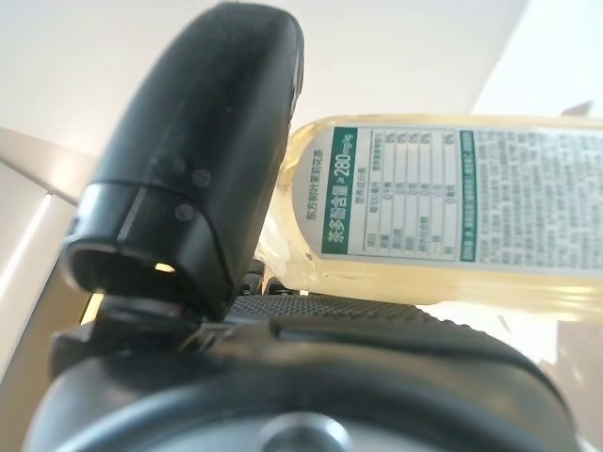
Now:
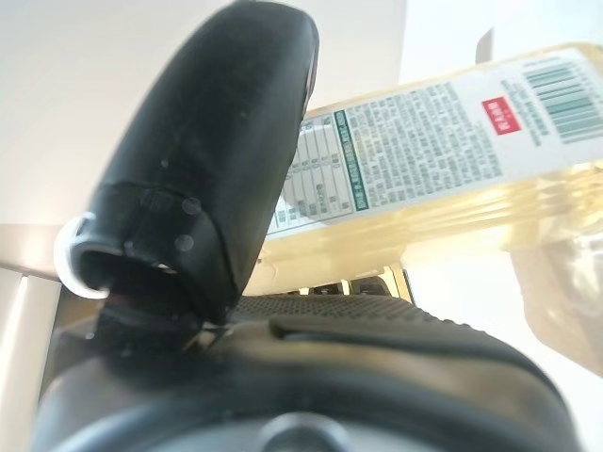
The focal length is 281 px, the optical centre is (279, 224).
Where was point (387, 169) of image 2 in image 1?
[510, 223]
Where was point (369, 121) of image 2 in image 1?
[502, 158]
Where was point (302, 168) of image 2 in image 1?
[408, 191]
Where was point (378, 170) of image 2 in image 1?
[498, 222]
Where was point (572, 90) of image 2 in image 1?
out of view
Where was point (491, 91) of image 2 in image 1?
out of view
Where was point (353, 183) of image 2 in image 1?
[466, 227]
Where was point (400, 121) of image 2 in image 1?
[540, 169]
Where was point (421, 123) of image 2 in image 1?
[564, 180]
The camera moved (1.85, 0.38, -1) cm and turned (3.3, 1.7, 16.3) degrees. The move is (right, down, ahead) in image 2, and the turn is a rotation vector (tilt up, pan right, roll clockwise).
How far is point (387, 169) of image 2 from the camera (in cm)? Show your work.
In image 1: (510, 223)
Lens distortion: small
Without the rotation = (510, 223) rotated by (-3.3, -1.7, -16.3) degrees = (488, 177)
Shift in x = 488 - 387 = 101 px
Pixels from centre = 488 - 279 = 209 px
Depth = (focal length * move right - pixels from centre * move ahead) / shift = (281 * 1.85 - 209 * (-1)) / 101 = (519.85 - (-209)) / 101 = 728.85 / 101 = 7.2 cm
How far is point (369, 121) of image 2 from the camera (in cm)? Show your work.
In image 1: (502, 158)
Lens distortion: small
Without the rotation = (502, 158) rotated by (-3.3, -1.7, -16.3) degrees = (461, 120)
Shift in x = 461 - 369 = 92 px
Pixels from centre = 461 - 279 = 182 px
Depth = (focal length * move right - pixels from centre * move ahead) / shift = (281 * 1.85 - 182 * (-1)) / 92 = (519.85 - (-182)) / 92 = 701.85 / 92 = 7.6 cm
